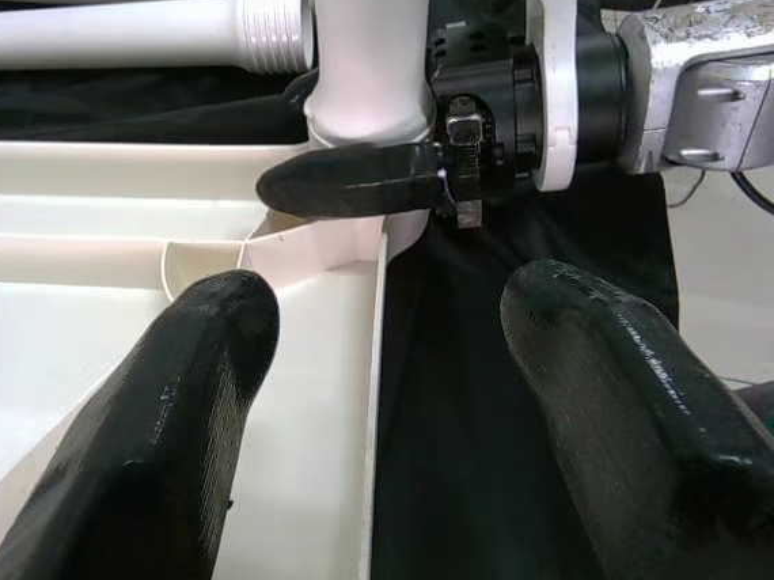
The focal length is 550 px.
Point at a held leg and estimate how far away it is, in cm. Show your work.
Pixel: (372, 23)
Edges: (318, 37), (427, 37)
Size in pixels = 427 - 318 = 109 px
Actual size: about 3.8 cm
Distance = focal length * actual size / size in pixels = 550 * 3.8 / 109 = 19.2 cm
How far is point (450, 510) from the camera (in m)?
0.18
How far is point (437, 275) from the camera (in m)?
0.24
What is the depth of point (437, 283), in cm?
23.5
